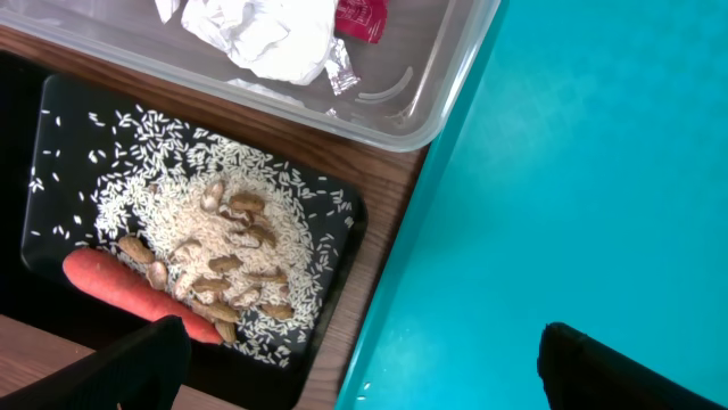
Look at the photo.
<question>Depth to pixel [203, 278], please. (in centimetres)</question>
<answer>28.6cm.</answer>
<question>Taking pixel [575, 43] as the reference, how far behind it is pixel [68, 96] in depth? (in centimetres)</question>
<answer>3.7cm.</answer>
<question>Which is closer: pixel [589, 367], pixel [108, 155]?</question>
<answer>Pixel [589, 367].</answer>
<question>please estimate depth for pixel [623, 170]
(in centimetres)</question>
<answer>24.7cm.</answer>
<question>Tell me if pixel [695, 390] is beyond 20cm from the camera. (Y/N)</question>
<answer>Y.</answer>
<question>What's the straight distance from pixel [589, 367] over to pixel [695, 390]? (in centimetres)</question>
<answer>30.5cm.</answer>
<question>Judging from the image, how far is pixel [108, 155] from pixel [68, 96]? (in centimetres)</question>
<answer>5.0cm.</answer>
